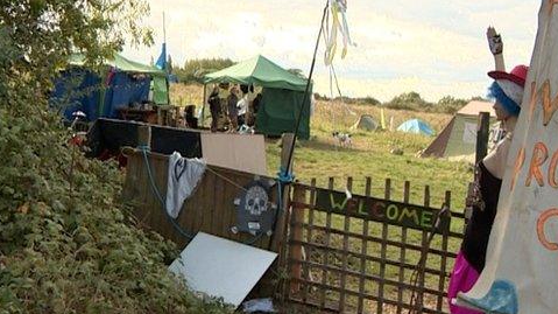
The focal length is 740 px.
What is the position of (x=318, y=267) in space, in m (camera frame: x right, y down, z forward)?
(0.35, 0.96, 6.43)

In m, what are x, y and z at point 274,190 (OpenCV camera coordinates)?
(-0.03, 0.30, 6.55)

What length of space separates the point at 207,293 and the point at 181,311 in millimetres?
797

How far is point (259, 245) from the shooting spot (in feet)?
21.7

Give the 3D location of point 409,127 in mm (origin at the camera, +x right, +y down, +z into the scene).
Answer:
(5071, -1139, 28520)

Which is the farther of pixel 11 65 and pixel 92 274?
pixel 11 65

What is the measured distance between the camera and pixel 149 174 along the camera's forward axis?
7.24 meters

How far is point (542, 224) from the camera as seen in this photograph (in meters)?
3.40

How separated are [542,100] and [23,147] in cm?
432

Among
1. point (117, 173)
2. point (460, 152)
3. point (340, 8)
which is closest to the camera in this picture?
point (340, 8)

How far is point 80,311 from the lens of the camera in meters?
4.94

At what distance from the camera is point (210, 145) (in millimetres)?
9191

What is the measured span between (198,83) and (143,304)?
3573cm

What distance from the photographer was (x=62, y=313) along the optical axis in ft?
15.7

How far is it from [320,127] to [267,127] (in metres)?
5.26

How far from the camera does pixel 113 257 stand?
562 cm

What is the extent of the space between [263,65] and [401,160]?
542 cm

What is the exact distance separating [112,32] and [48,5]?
4.99ft

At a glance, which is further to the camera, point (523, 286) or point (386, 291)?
point (386, 291)

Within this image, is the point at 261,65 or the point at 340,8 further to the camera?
the point at 261,65

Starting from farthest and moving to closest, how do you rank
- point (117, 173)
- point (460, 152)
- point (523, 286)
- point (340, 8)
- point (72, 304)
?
point (460, 152) > point (117, 173) > point (340, 8) > point (72, 304) > point (523, 286)

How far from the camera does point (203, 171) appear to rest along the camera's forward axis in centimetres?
692

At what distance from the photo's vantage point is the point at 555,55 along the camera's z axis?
3.57m
